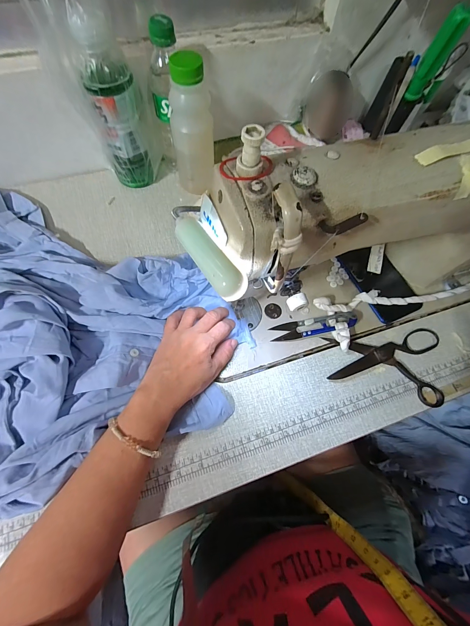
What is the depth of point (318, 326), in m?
0.373
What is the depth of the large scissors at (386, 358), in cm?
36.5
